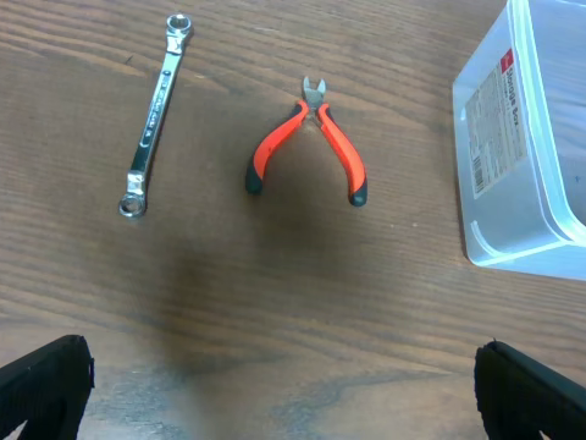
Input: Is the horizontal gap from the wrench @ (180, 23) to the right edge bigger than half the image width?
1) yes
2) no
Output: 1
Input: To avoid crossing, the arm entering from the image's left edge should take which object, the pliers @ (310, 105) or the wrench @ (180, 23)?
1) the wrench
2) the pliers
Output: 1
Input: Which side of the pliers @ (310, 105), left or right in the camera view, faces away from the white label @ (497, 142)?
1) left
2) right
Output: 1
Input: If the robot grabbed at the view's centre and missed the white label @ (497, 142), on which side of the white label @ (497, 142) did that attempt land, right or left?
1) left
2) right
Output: 1
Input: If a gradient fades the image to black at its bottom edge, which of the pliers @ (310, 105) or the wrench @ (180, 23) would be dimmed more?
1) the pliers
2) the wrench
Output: 1
